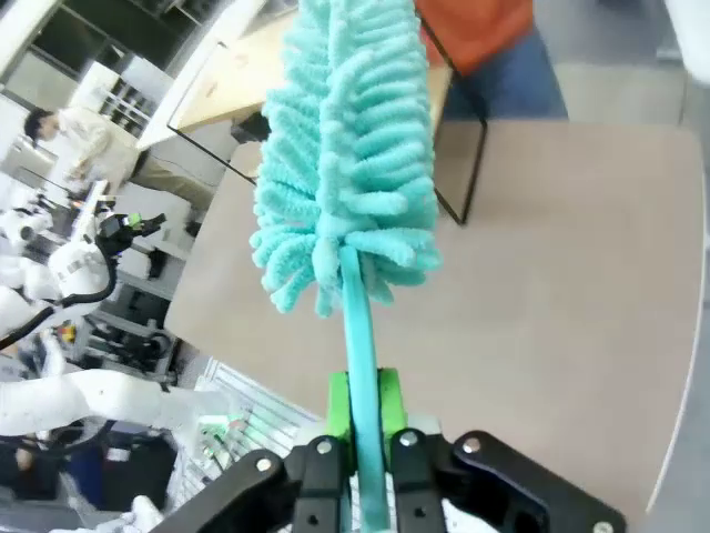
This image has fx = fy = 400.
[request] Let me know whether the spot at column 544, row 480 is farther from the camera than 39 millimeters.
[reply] yes
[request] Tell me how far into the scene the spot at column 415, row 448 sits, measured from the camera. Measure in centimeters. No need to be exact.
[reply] Looks like 11 centimeters.
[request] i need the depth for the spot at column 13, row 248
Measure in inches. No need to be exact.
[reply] Looks like 53 inches.
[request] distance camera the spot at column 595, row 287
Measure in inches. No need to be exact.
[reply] That's 19 inches.
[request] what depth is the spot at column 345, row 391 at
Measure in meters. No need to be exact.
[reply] 0.14 meters from the camera.
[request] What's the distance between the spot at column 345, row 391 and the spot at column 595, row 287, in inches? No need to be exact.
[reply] Close to 19 inches.
